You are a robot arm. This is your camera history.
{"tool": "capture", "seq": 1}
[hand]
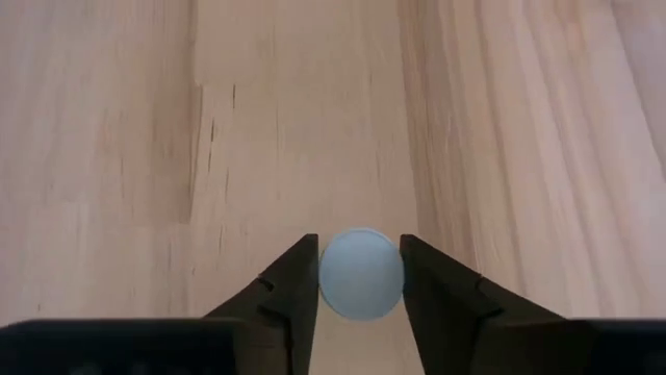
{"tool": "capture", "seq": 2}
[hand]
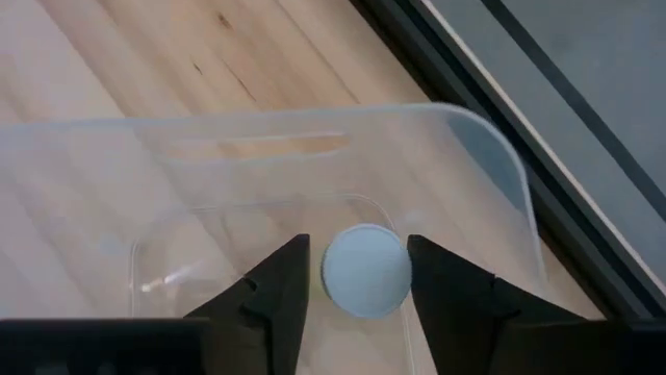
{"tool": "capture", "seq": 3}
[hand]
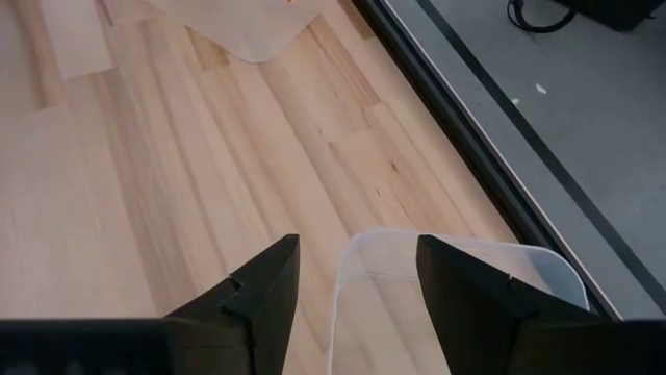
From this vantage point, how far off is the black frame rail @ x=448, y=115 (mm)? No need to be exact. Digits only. 306
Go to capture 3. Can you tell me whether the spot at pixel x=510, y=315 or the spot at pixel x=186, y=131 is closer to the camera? spot at pixel x=510, y=315
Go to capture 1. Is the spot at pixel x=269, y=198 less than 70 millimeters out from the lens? no
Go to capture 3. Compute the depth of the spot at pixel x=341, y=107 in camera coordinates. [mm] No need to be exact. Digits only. 315
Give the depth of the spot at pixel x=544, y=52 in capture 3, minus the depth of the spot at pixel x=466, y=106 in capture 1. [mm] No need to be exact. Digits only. 1369
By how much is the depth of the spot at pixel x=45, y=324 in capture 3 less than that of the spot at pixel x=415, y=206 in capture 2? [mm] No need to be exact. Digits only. 137
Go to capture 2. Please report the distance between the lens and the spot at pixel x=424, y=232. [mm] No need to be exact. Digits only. 169
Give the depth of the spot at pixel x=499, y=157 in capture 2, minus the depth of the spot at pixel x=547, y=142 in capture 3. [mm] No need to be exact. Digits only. -1166
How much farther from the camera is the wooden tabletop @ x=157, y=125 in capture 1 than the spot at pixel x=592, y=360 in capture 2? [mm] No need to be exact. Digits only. 126
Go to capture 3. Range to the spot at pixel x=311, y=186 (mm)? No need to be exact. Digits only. 278
